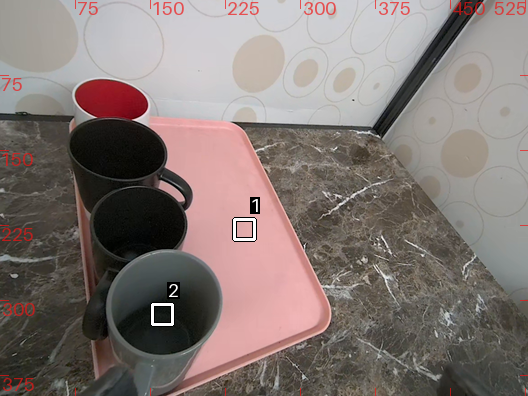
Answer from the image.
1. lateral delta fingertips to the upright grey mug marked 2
From here, 12.6 cm to the left.
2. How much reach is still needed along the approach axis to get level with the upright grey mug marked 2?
Around 18.0 cm forward.
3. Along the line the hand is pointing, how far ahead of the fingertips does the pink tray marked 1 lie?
32.0 cm forward.
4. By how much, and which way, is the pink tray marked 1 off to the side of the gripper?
5.3 cm to the left to line up with the pink tray marked 1.
